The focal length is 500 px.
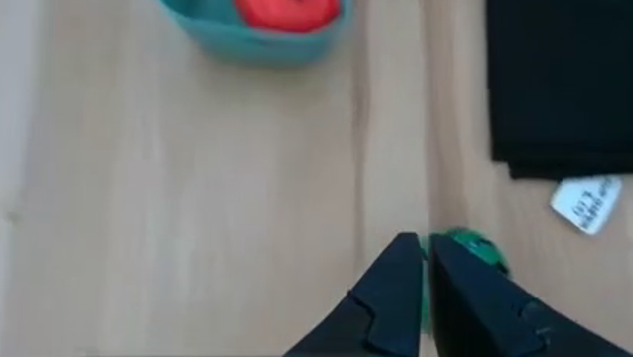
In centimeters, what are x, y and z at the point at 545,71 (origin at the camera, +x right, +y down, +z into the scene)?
(15.0, -7.0, 30.8)

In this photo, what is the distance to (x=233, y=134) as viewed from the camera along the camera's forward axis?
0.989ft

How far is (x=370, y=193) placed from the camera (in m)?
0.300

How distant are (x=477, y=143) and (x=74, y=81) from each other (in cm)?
24.3

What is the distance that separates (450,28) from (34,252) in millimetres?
278

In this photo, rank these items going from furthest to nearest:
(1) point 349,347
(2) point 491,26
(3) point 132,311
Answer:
1. (2) point 491,26
2. (3) point 132,311
3. (1) point 349,347

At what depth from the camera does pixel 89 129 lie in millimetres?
297

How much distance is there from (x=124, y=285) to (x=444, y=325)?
23.4 centimetres

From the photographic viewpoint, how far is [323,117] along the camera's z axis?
307 millimetres

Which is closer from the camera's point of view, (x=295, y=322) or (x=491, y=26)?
(x=295, y=322)

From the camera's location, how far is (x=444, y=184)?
0.304 meters

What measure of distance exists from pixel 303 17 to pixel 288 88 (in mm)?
55

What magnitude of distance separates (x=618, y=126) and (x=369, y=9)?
0.178 m

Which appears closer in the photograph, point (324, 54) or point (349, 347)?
point (349, 347)

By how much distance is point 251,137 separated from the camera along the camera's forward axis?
0.990 ft

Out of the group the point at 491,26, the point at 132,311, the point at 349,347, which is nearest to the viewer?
the point at 349,347

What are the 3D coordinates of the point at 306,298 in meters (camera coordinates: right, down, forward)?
(-0.005, 0.068, 0.288)

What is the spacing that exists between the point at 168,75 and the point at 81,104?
0.164 ft

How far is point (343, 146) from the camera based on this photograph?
304 mm

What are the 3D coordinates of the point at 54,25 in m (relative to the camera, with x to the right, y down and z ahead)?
(-0.150, -0.088, 0.306)

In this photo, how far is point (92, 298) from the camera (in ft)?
0.925

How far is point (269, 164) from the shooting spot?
0.984 feet

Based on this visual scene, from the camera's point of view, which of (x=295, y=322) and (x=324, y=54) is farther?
(x=324, y=54)
